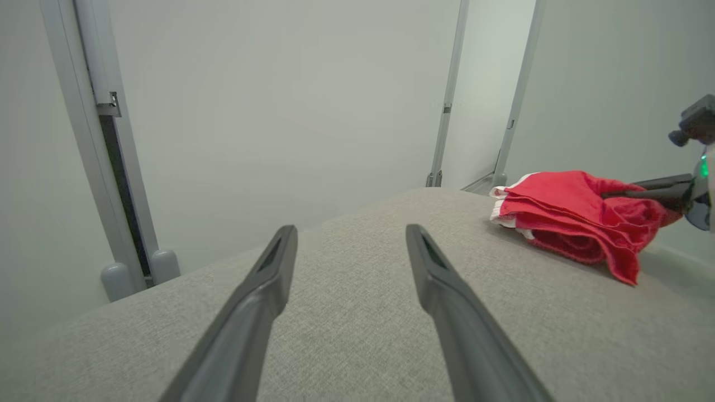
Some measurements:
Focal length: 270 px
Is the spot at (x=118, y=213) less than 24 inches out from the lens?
Yes.
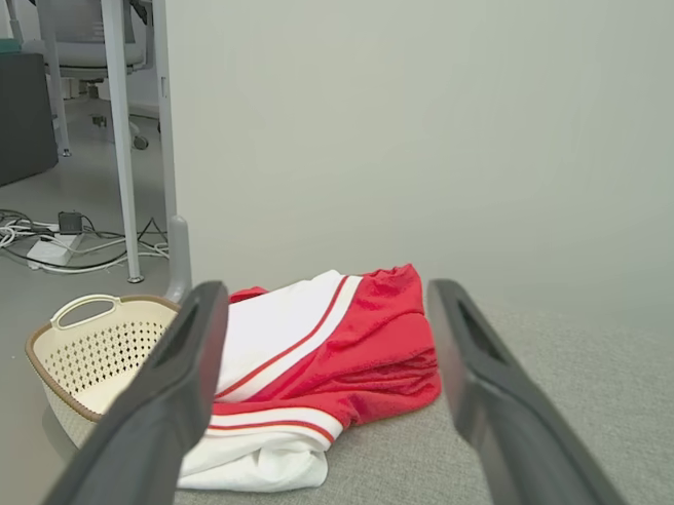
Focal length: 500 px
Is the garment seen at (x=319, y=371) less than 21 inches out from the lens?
Yes.
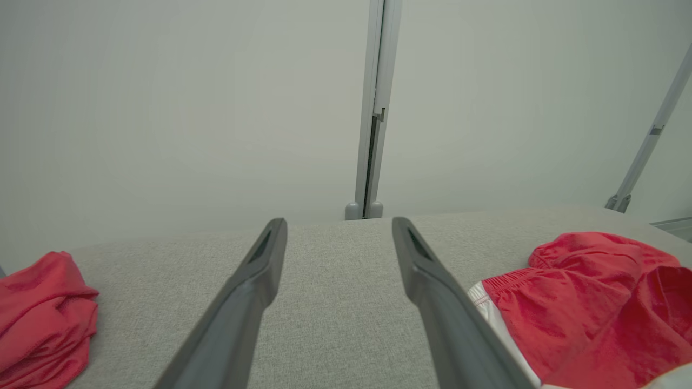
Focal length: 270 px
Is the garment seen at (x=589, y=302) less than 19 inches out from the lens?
Yes.
